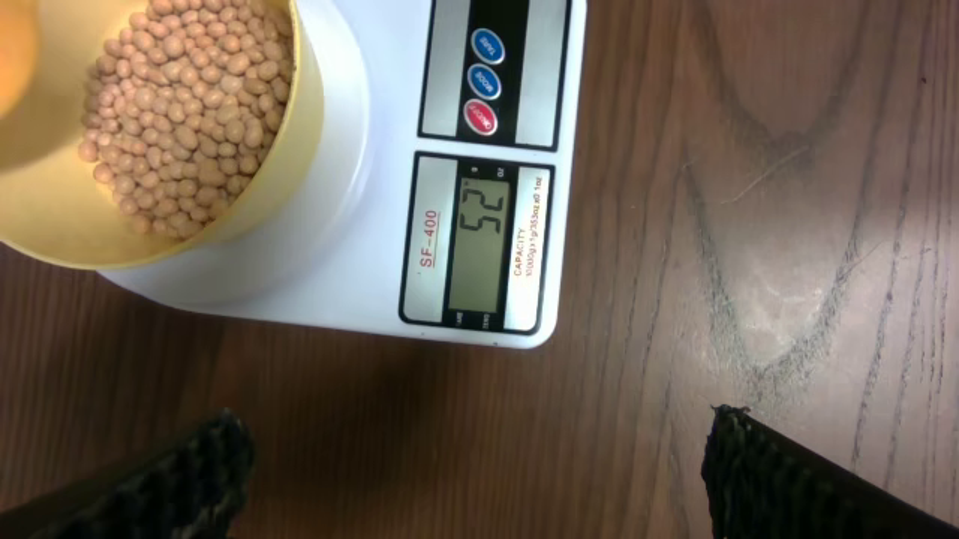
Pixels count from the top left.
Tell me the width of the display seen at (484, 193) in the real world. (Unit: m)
0.019 metres
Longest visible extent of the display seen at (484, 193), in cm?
5.2 centimetres
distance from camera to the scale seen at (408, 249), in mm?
195 millimetres
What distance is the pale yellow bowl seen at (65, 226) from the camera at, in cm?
15.6 centimetres
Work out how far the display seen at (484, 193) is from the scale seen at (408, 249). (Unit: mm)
38 millimetres
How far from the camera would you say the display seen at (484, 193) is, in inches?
7.7 inches
